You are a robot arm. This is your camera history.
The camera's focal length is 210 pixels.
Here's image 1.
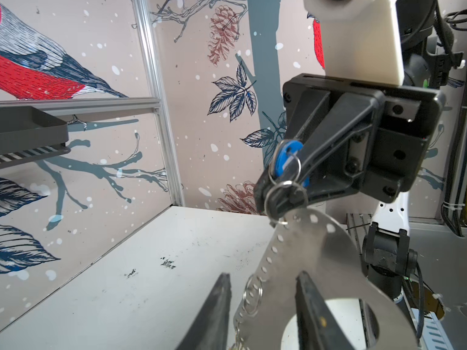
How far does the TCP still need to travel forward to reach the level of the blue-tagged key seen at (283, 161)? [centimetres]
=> roughly 3.8 centimetres
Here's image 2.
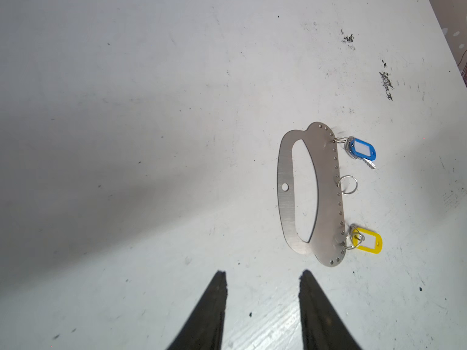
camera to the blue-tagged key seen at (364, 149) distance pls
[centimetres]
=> roughly 27.5 centimetres
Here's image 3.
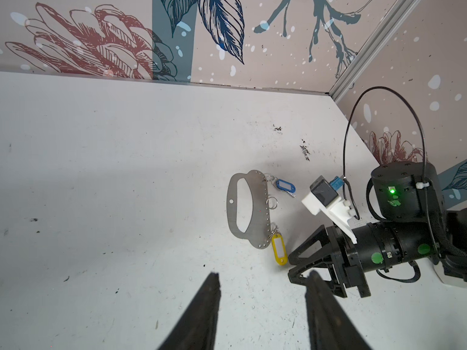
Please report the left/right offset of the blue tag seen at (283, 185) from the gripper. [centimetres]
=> right: 5.2 centimetres
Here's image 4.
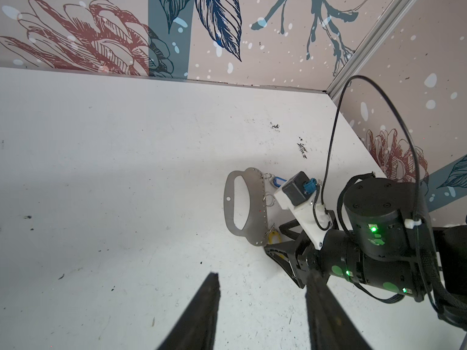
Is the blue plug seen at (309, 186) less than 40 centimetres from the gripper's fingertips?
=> yes
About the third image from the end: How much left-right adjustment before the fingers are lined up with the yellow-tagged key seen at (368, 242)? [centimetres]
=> right: 12.8 centimetres
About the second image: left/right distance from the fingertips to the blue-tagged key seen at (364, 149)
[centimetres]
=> right: 13.9 centimetres
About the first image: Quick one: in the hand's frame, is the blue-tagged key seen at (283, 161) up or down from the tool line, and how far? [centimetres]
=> up: 3.8 centimetres
